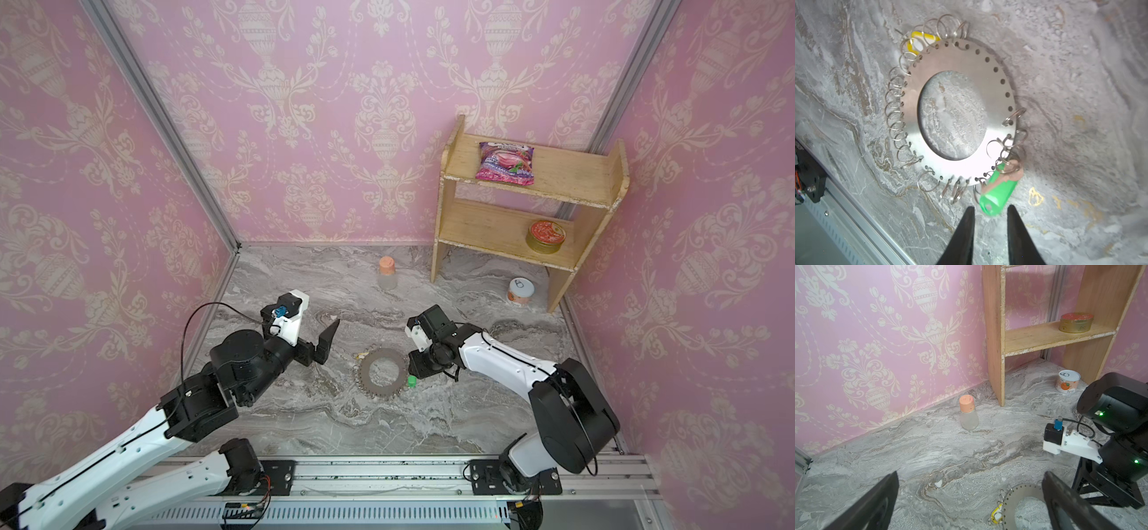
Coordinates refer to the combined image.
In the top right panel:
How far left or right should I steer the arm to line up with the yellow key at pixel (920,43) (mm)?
About 74 mm left.

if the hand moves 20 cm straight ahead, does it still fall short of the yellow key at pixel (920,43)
No

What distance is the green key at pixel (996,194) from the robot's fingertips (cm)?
3.3 cm.

